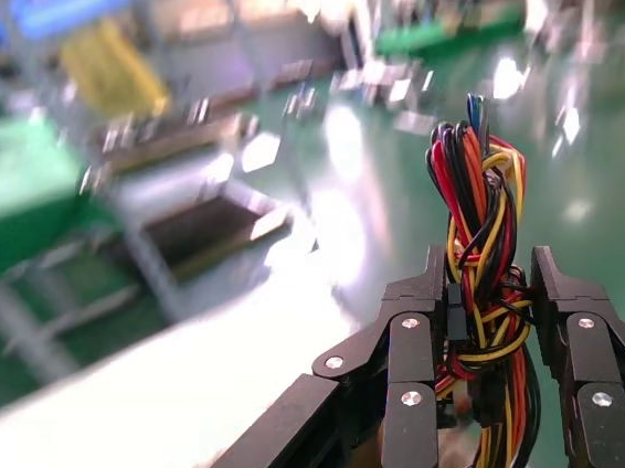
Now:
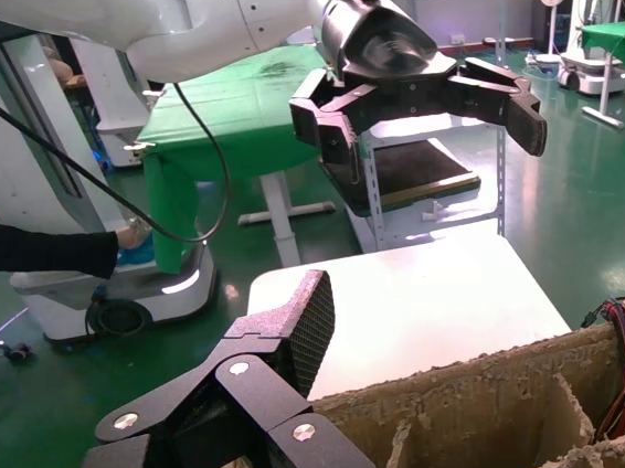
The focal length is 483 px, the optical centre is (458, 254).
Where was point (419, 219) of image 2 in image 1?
[227, 280]
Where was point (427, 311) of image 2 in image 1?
[218, 402]
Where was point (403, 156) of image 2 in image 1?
[200, 217]
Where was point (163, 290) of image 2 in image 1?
out of view
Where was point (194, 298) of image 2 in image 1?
out of view
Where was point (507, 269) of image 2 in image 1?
[313, 317]
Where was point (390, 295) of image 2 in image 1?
[168, 396]
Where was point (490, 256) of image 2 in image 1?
[293, 307]
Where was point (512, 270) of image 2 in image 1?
[320, 316]
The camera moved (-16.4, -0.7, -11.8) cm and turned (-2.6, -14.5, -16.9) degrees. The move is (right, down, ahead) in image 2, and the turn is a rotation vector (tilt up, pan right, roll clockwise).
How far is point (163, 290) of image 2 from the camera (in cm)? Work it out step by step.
In image 1: out of view, so can't triangulate
Depth by eye ≈ 185.8 cm
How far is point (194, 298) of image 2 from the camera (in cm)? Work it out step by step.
In image 1: out of view, so can't triangulate
Depth by eye ≈ 194.8 cm
